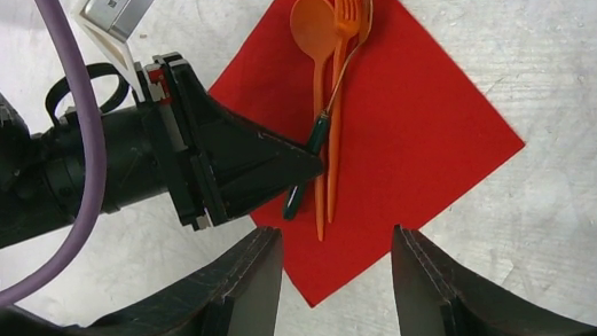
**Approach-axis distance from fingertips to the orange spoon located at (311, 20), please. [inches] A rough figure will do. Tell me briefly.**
Roughly 8 inches.

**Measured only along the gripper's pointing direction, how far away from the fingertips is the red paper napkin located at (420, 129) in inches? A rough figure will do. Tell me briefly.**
5 inches or so.

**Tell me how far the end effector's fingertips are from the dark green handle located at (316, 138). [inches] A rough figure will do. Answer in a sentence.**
That's about 7 inches.

